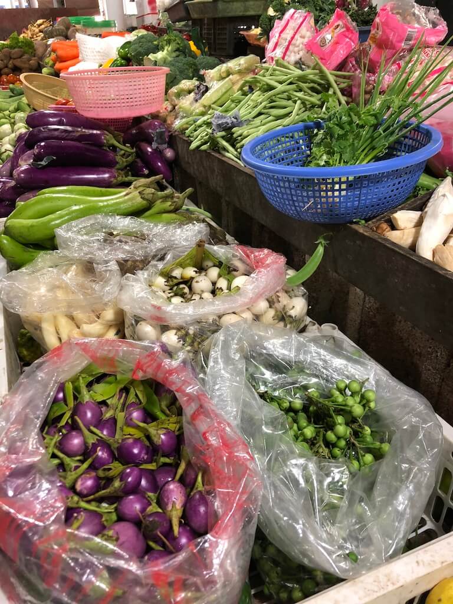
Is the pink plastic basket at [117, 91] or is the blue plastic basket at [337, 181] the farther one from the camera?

the pink plastic basket

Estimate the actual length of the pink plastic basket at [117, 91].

approx. 0.25 metres

